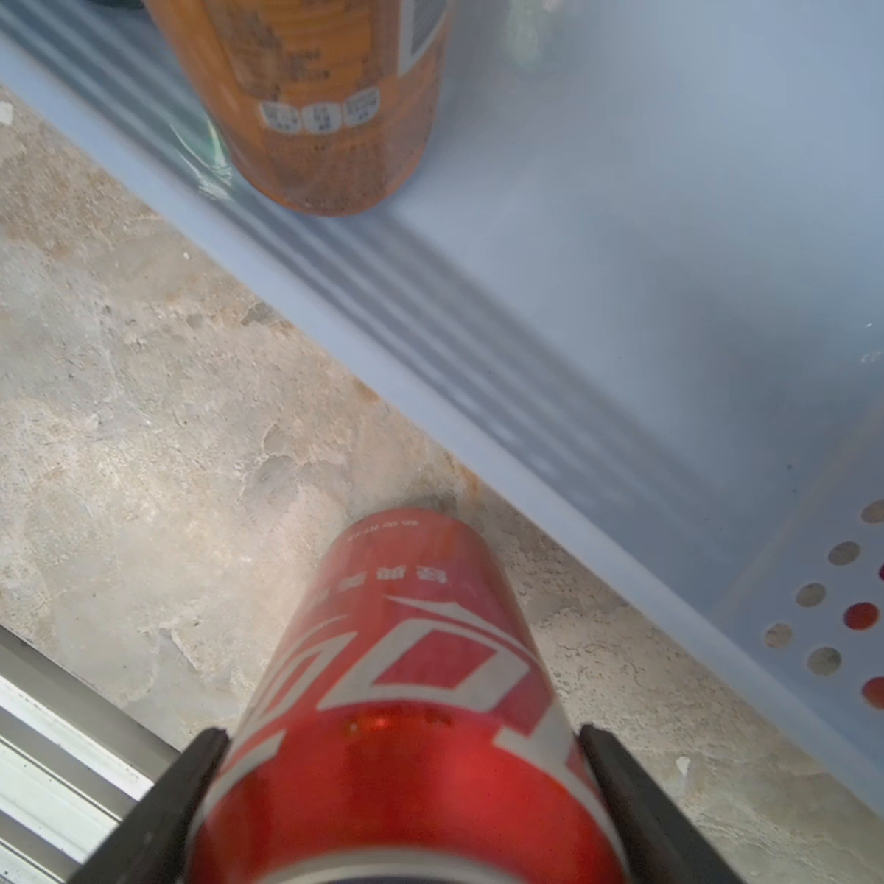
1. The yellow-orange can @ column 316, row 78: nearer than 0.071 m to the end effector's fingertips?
no
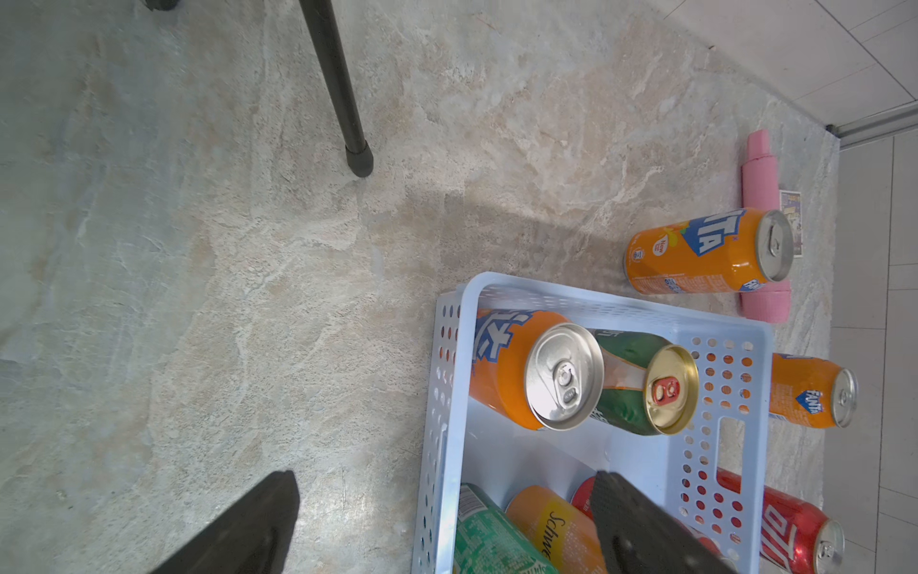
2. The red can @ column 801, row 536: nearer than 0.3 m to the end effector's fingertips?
no
